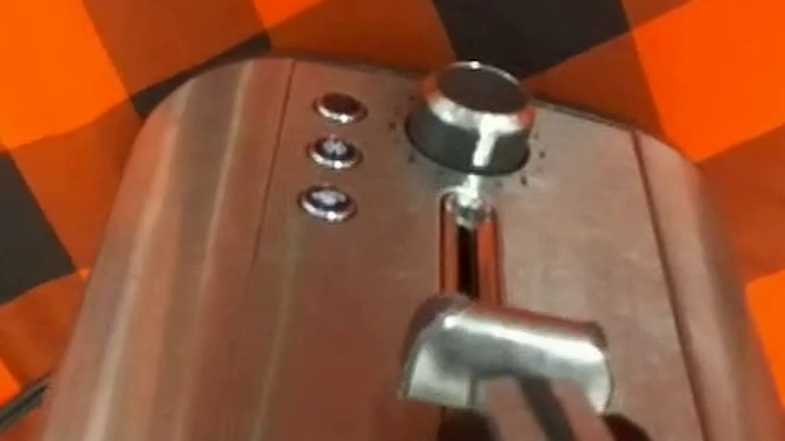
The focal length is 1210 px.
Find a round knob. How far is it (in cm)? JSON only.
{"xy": [474, 118], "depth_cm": 24.8}
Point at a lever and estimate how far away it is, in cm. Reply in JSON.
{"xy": [505, 342], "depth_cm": 17.7}
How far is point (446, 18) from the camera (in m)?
0.295
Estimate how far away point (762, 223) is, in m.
0.313
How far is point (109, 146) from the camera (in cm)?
32.5
